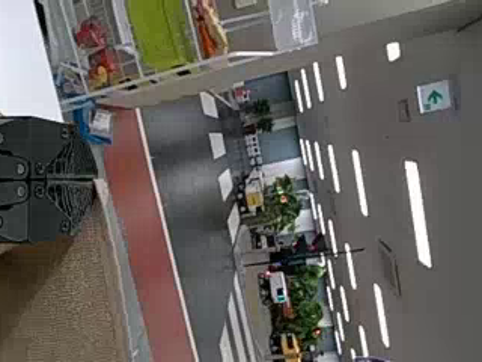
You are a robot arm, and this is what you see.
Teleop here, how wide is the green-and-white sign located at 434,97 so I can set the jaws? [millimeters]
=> 251 millimeters
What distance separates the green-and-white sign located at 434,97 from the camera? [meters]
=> 2.664 meters
